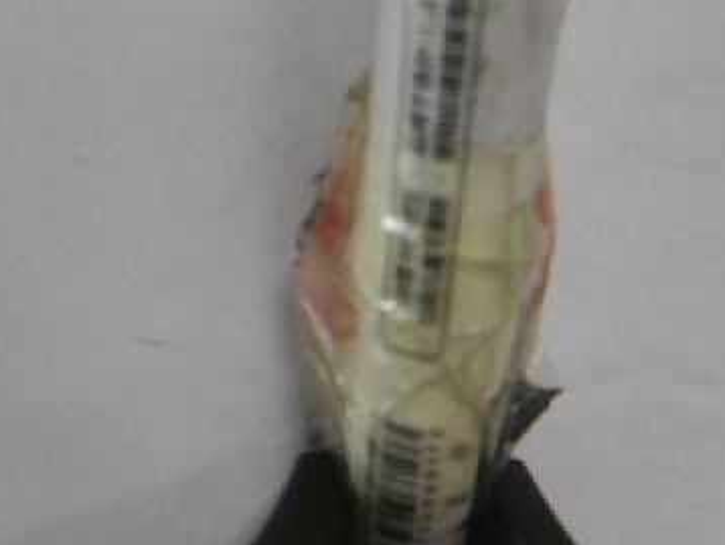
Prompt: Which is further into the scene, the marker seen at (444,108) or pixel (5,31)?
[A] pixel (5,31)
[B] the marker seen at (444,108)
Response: A

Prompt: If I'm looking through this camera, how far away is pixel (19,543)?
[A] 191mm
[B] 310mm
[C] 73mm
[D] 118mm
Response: D

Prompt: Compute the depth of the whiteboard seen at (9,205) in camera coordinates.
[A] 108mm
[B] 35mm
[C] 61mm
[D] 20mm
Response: A

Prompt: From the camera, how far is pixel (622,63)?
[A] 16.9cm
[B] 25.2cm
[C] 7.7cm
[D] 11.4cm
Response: D

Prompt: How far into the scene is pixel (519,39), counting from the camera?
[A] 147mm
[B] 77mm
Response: B

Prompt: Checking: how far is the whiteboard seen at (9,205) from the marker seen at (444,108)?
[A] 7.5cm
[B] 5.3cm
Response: B

